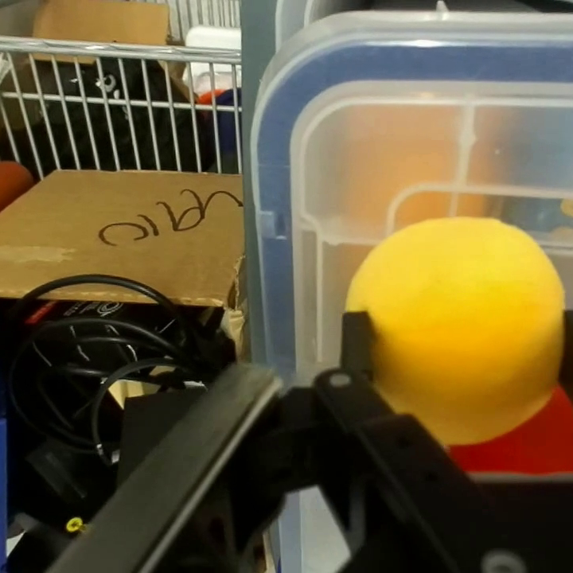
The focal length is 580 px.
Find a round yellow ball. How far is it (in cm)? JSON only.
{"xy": [454, 285], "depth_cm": 15.6}
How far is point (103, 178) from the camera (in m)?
0.55
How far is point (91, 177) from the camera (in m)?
0.56
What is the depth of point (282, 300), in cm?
21.8
